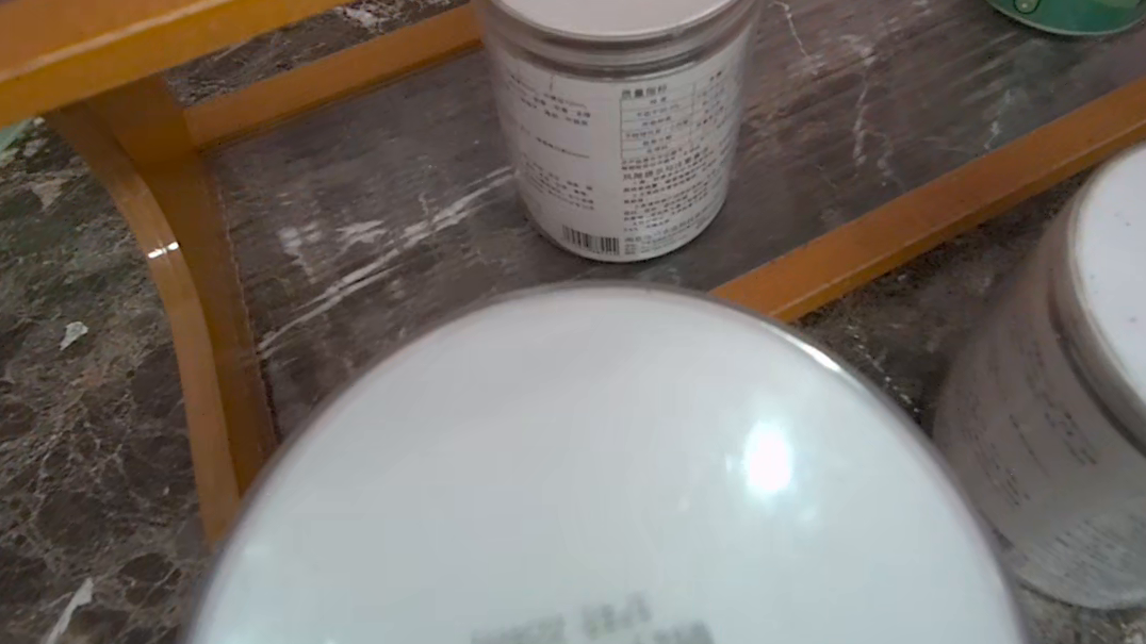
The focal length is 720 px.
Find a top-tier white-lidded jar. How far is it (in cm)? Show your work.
Location: (614, 617)
Edge pixels: (209, 580), (1004, 580)
Apparent span = 1004 - 209 = 795 px
Physical span ≈ 8.0 cm
Distance = focal length × physical span / apparent span = 720 × 8.0 / 795 = 7.2 cm
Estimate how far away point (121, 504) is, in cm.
23.9
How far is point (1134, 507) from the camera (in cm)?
15.7
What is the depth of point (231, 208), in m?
0.294
